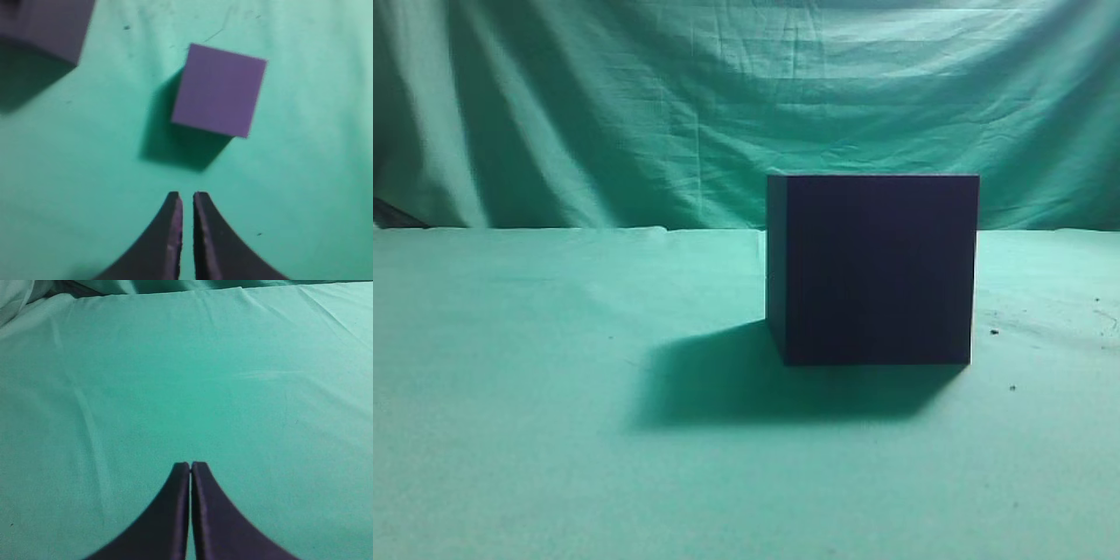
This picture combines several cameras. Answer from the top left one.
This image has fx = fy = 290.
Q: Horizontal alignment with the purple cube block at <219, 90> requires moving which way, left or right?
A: right
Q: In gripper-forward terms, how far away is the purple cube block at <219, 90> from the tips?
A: 8.4 centimetres
